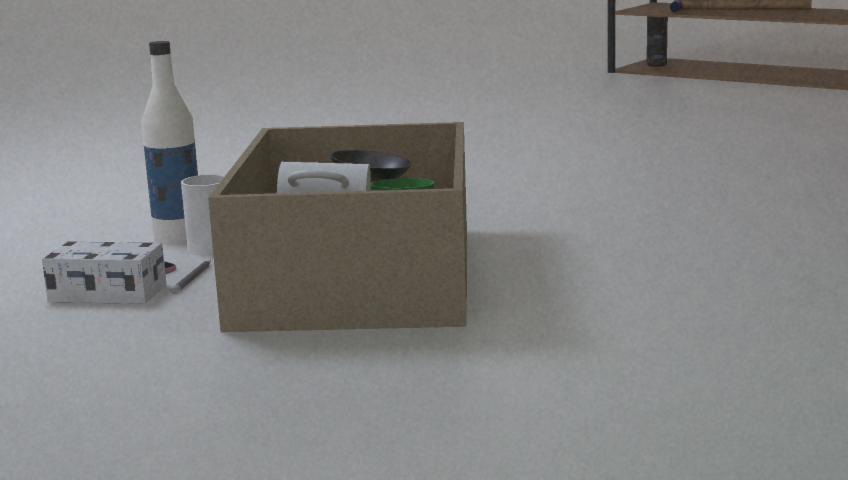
- distance the box seen at (104,272) to the spot at (264,181) (feet): 1
- distance from camera to the bottle seen at (167,149) (feet): 6
- the spot at (145,207) camera depth (feet): 7
